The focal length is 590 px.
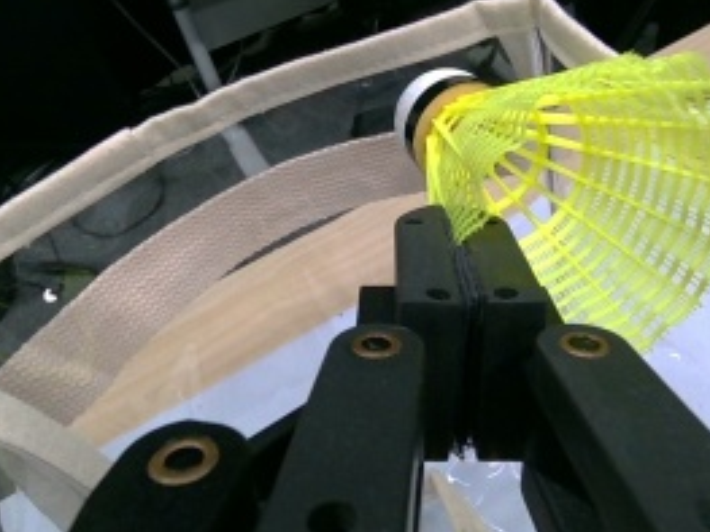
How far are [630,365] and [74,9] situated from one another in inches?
60.39

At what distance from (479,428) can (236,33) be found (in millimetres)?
1649

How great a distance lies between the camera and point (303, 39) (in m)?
1.986

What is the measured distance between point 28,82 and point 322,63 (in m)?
1.592

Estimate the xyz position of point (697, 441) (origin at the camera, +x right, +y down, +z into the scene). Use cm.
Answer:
(3.4, 1.8, 5.6)

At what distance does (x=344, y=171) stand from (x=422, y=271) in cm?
11.0

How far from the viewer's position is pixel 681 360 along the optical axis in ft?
0.936

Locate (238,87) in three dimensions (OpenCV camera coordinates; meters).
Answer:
(-0.032, -0.049, 0.164)

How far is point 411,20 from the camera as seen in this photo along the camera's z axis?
109.0 cm

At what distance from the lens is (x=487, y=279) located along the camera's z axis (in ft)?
0.294

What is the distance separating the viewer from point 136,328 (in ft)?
0.605

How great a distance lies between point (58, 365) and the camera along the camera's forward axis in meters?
0.167

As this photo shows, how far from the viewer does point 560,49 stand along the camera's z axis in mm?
132

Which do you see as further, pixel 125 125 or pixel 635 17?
pixel 125 125

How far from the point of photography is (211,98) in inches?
6.46

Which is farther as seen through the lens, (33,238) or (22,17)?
(22,17)

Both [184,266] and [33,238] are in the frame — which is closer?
[33,238]
